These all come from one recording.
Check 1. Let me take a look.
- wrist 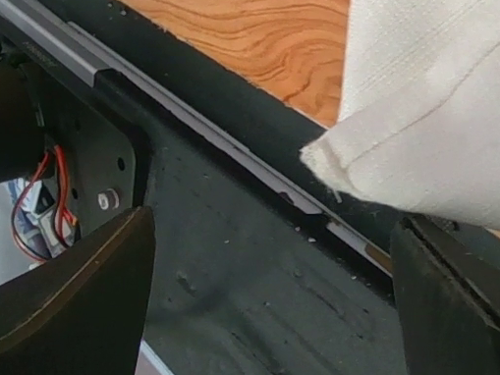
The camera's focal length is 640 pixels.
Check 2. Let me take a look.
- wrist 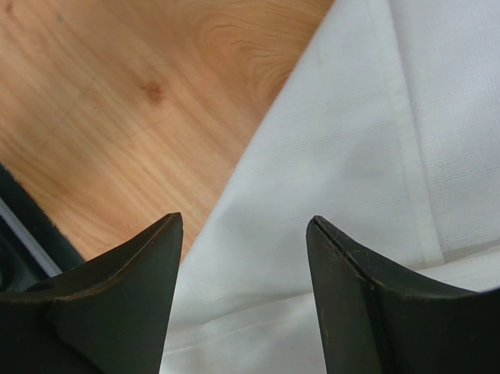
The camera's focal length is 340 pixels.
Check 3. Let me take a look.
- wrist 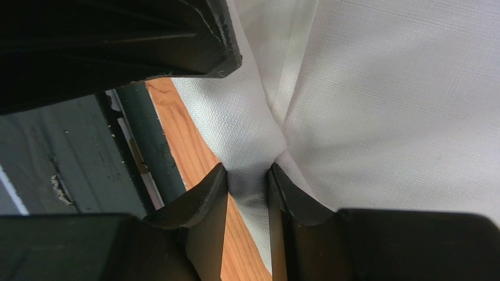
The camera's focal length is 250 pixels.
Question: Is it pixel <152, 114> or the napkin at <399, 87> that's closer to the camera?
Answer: napkin at <399, 87>

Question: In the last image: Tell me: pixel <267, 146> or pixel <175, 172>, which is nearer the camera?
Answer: pixel <267, 146>

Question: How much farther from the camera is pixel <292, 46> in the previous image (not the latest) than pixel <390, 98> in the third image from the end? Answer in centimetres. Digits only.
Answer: 3.2

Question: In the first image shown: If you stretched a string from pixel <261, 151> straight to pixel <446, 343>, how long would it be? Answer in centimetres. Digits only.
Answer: 15.8

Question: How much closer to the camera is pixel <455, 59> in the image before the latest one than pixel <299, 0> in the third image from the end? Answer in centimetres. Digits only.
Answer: 3.3

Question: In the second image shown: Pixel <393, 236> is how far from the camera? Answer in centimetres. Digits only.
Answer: 17.4

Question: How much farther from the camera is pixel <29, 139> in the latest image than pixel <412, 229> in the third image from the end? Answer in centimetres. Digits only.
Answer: 6.2

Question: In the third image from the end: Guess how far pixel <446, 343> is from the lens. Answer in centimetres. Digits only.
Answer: 10.1

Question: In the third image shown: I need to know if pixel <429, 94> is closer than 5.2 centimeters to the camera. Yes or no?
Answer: No.

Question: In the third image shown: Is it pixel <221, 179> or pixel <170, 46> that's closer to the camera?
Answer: pixel <170, 46>

